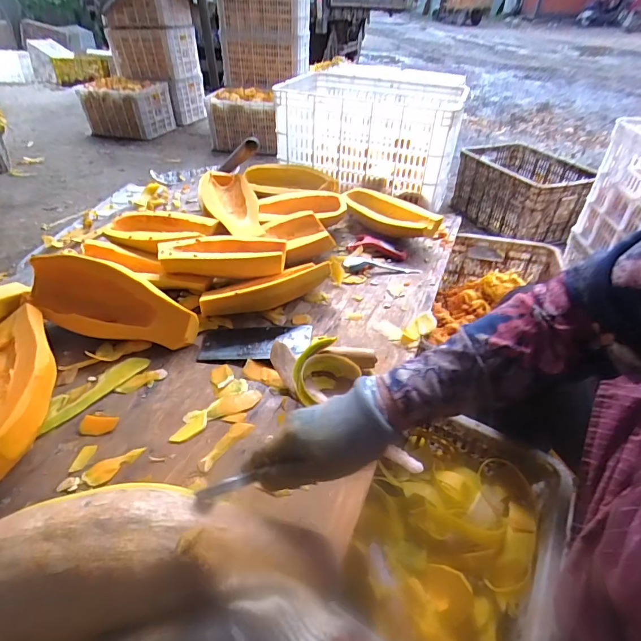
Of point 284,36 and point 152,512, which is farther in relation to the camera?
point 284,36

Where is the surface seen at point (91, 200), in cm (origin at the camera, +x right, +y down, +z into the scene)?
(-108.7, -56.8, 191.9)

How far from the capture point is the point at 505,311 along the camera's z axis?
0.361 meters

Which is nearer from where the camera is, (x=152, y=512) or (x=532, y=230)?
(x=152, y=512)

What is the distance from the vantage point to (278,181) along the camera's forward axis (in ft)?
3.459

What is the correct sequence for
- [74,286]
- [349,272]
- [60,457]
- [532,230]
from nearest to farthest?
[60,457] < [74,286] < [349,272] < [532,230]

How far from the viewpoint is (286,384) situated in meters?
0.566

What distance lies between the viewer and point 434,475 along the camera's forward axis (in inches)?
25.30

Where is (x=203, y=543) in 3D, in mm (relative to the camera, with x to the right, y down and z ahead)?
(-87, 166, 300)

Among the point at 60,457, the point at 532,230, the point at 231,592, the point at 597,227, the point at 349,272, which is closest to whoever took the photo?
the point at 231,592

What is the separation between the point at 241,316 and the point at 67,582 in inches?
17.31

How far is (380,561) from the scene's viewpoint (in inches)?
22.53

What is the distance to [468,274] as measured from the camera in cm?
121.6

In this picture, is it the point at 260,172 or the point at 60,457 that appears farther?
the point at 260,172

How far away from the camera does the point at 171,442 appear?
49.8 centimetres

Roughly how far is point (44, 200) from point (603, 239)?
7.462ft

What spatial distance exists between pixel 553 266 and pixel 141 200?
3.622 ft

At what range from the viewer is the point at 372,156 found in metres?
1.149

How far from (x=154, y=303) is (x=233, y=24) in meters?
2.442

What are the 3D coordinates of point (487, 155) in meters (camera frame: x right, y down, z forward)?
(0.768, -0.757, 1.856)

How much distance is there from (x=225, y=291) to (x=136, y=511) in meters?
0.423

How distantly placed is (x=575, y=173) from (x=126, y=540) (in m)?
2.018

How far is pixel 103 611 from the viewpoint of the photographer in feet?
0.937
